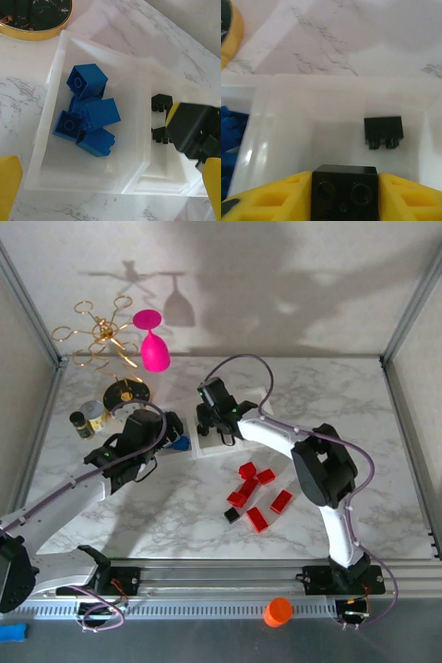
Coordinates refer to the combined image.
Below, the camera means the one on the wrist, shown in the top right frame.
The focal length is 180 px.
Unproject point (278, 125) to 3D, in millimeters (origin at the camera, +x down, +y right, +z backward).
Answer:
(10, -34, -120)

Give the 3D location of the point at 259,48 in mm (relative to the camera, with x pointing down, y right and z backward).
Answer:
(-81, -94, -245)

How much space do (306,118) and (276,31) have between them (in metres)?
0.15

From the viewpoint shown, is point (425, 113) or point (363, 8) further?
point (363, 8)

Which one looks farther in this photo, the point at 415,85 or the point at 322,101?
the point at 322,101

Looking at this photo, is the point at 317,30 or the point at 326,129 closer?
the point at 326,129

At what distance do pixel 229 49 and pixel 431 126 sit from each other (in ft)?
0.81

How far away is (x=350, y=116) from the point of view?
16.6cm

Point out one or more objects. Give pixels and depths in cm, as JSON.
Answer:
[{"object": "black brick", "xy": [345, 189], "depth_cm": 8.4}]

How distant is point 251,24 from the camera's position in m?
0.26

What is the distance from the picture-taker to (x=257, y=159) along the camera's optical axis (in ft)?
0.37

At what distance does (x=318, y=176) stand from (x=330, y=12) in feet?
0.74

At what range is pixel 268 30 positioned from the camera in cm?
25.2

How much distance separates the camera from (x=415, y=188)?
0.07 metres

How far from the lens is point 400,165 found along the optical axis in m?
0.17

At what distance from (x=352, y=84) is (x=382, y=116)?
52 millimetres

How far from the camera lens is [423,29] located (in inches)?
8.31

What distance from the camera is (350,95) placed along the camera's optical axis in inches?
4.98
